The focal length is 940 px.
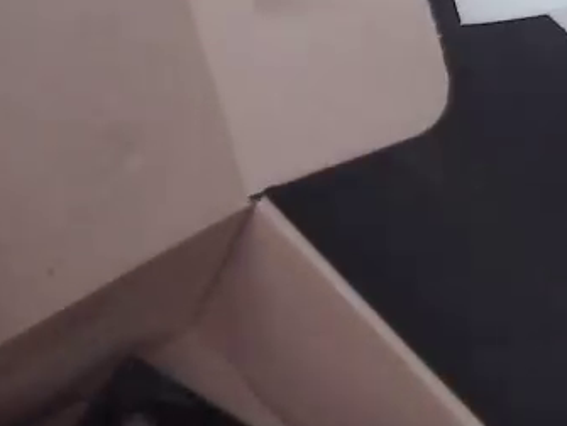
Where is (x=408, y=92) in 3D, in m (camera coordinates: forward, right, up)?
(0.348, 0.047, 0.045)

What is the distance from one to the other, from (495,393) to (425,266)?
0.08 metres

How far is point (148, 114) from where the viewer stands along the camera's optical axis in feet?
1.10

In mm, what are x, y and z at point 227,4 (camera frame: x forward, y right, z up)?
(347, -21, 79)

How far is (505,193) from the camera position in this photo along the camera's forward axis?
581mm

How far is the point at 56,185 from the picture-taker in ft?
1.02

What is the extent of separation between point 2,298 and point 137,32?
0.355ft

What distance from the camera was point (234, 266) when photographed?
1.295ft

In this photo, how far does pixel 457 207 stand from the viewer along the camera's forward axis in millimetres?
556

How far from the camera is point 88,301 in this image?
1.069 ft

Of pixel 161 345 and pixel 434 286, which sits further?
pixel 434 286

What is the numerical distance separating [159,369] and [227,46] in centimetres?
15.0

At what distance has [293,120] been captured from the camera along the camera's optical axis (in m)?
0.36

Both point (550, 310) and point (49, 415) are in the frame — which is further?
point (550, 310)

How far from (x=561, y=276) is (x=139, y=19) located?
330mm

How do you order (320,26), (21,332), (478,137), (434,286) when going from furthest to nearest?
(478,137) > (434,286) > (320,26) > (21,332)

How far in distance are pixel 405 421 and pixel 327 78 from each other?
137 mm

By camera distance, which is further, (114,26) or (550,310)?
(550,310)

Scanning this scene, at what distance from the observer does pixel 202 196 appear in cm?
35.3

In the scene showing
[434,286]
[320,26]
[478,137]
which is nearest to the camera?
[320,26]

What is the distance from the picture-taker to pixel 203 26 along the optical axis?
1.149ft

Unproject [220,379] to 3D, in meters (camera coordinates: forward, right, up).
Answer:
(0.422, -0.028, -0.076)

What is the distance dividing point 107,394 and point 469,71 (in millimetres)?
385
